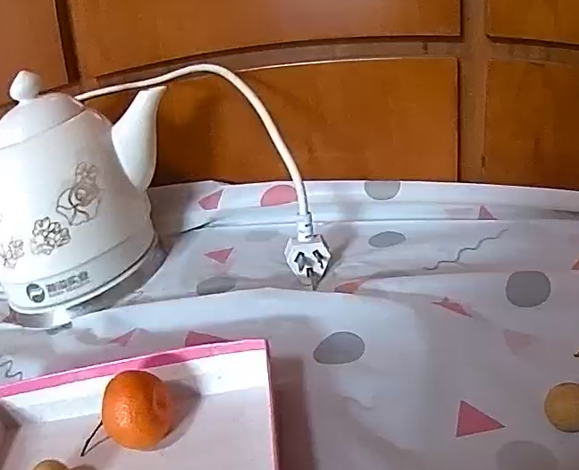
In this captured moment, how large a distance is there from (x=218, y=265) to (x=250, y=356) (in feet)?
0.533

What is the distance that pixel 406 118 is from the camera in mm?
479

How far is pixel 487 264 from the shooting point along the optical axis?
378mm

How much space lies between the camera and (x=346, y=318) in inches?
13.08

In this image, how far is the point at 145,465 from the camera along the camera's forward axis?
25.5 cm

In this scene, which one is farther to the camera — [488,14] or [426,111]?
[426,111]

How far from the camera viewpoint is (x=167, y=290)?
41.3 cm

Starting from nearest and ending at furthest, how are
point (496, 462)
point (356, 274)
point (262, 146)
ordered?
point (496, 462)
point (356, 274)
point (262, 146)

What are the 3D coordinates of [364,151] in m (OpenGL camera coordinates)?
(0.066, 0.078, -0.502)

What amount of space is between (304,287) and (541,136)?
25.7 centimetres

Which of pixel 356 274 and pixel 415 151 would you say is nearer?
pixel 356 274

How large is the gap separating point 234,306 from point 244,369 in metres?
0.072

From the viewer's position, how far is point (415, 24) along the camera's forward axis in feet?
1.447

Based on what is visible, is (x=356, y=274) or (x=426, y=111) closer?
(x=356, y=274)

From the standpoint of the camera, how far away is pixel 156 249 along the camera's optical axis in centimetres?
47.8

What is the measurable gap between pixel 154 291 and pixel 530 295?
27.5cm

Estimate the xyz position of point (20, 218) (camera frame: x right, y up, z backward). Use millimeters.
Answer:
(-201, 24, -379)

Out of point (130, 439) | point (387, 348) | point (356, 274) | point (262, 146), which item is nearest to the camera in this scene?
point (130, 439)

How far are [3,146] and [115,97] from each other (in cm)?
15.7

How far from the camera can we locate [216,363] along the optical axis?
0.963ft

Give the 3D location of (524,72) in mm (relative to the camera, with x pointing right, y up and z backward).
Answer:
(194, 152, -437)

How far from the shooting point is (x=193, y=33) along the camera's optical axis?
1.593ft

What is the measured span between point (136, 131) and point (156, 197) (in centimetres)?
12.2
